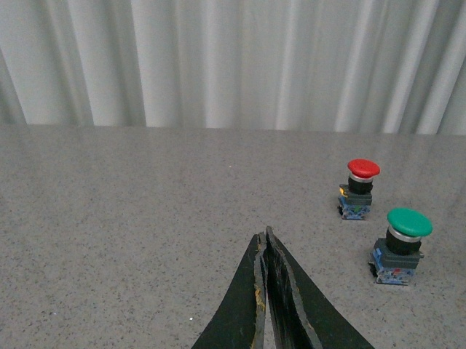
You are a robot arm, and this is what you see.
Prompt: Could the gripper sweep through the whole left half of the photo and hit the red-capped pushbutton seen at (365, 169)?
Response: no

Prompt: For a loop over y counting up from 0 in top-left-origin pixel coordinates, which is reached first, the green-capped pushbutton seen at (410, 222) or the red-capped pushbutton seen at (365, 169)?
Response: the red-capped pushbutton

